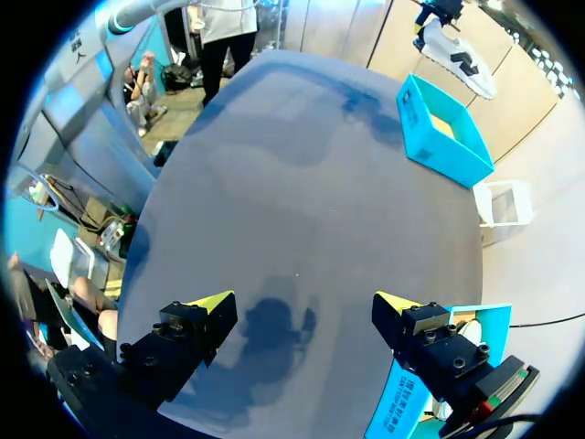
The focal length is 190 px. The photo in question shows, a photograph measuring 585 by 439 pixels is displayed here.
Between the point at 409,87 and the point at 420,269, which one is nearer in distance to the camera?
the point at 420,269

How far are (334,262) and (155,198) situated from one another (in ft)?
1.45

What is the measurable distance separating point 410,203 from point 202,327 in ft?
1.62

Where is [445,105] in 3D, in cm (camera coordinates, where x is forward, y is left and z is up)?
(53.8, -59.7, 50.9)

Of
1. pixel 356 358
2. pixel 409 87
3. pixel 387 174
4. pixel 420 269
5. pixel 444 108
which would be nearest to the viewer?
pixel 356 358

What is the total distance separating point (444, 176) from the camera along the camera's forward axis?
1.615 ft

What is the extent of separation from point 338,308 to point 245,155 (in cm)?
39.5

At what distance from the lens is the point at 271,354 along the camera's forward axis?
0.30 meters

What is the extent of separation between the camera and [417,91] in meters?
0.43

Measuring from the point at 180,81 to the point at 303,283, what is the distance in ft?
8.86

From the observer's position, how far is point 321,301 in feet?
1.12

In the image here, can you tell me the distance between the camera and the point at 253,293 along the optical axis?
0.33 metres

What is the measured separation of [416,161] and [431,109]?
0.39 m

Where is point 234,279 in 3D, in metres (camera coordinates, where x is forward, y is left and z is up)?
(0.334, 0.133, -0.102)

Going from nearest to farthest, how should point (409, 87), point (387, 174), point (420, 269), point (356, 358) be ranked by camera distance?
point (356, 358) < point (420, 269) < point (387, 174) < point (409, 87)

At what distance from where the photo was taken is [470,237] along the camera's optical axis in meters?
0.43

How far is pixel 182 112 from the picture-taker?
144.0 centimetres

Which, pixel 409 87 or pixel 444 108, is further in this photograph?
pixel 444 108

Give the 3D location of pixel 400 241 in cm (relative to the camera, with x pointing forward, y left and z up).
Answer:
(39.8, -21.6, -3.8)

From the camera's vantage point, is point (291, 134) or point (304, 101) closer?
point (291, 134)

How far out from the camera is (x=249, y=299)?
32.6 cm

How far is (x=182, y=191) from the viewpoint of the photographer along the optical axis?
37.6 centimetres

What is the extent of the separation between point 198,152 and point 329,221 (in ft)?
1.21
